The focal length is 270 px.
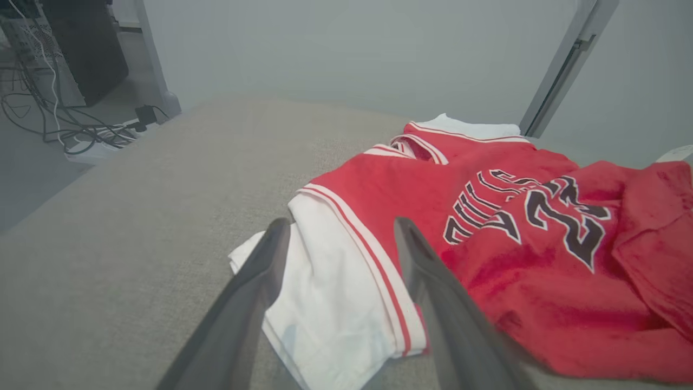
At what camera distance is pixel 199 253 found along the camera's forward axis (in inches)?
7.45

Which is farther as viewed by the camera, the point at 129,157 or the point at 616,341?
the point at 129,157

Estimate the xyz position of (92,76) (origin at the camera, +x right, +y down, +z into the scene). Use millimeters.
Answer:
(-1183, -614, 1163)

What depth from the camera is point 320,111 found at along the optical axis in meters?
0.39

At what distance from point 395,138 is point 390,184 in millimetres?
121

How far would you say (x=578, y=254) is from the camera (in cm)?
19.6

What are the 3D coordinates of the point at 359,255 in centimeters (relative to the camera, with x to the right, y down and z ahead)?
(0.8, 3.1, 17.4)

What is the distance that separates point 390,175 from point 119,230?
0.22m

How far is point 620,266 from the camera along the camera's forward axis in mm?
189

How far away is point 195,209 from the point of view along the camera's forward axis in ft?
0.72

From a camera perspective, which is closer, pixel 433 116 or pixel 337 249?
pixel 337 249

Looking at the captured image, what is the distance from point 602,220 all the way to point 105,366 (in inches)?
14.12

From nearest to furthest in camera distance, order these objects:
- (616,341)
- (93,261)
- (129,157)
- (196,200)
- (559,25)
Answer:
(616,341) → (93,261) → (196,200) → (129,157) → (559,25)

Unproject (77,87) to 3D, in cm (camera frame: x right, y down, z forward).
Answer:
(-115.6, -51.8, 106.7)

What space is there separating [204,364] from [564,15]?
794 millimetres

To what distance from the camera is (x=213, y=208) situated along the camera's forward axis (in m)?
0.22

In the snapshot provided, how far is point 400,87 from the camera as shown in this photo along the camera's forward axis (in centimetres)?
65.0

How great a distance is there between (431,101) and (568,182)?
49.3 cm

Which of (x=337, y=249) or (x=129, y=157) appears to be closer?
(x=337, y=249)

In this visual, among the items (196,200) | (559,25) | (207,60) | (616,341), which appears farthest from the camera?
(207,60)

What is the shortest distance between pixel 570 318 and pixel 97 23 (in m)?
1.97

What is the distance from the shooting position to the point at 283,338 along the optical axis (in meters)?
0.15

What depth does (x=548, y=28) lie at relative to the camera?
535mm
